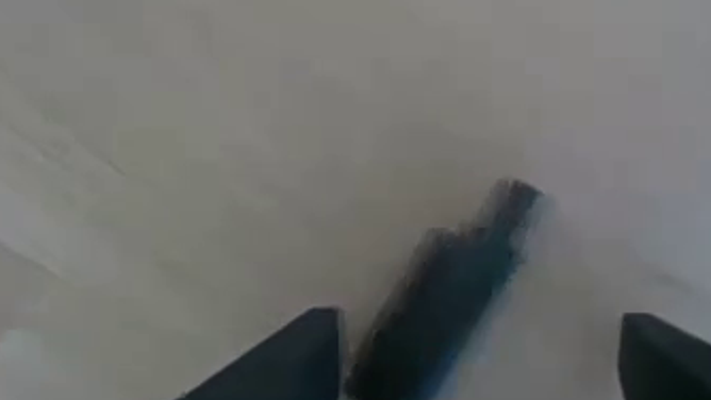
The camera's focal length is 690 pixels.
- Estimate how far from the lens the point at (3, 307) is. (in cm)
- 10.8 centimeters
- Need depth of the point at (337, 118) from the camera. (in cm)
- 10.7 centimeters
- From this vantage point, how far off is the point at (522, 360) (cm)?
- 10.4 centimeters
